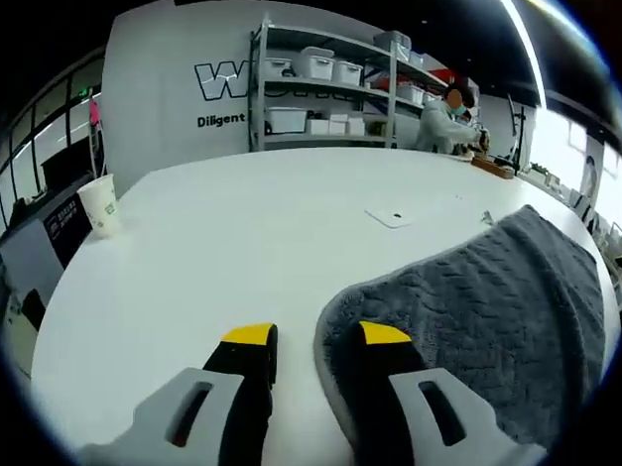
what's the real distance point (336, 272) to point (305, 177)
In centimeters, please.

27.9 centimeters

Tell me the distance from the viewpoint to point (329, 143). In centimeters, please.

254.2 centimeters

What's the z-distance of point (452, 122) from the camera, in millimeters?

1001 millimeters

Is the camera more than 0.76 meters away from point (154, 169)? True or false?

true

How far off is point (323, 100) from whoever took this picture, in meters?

2.279 meters

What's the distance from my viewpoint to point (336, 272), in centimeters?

17.6 centimeters

